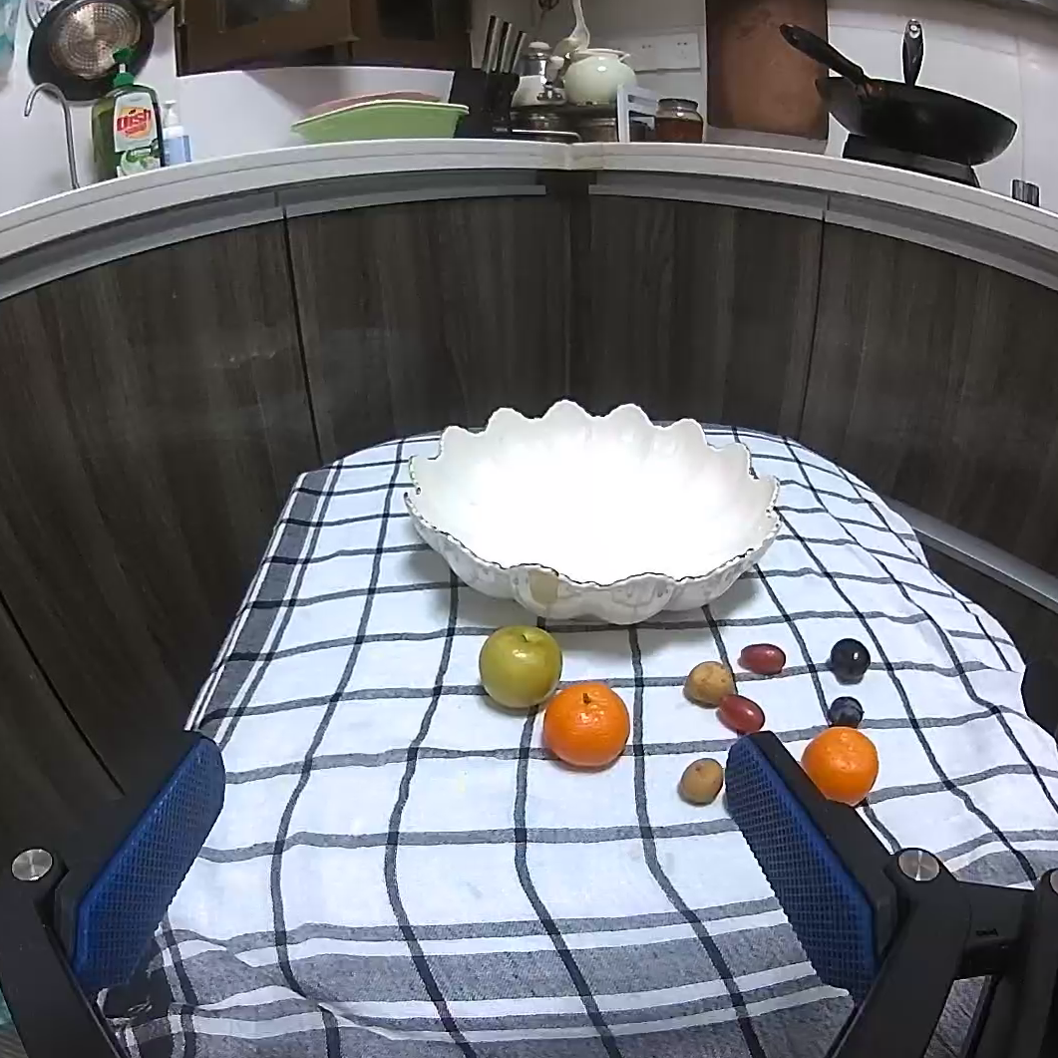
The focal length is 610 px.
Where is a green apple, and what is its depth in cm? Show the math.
Position in the image: (523, 659)
Edges: (520, 625), (520, 708)
Size in the image = 708 − 625 = 83 px
Real size ≈ 4.7 cm
Distance from the camera = focal length × real size ÷ size in the image = 610 × 4.7 ÷ 83 = 34.5 cm
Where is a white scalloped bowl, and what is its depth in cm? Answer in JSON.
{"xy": [622, 520], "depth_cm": 51.1}
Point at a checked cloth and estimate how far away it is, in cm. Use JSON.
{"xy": [434, 952], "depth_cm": 22.9}
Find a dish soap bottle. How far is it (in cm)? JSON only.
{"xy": [130, 147], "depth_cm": 68.3}
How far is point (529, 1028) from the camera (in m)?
0.201
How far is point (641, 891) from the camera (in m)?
0.246
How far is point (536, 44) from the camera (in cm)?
100.6
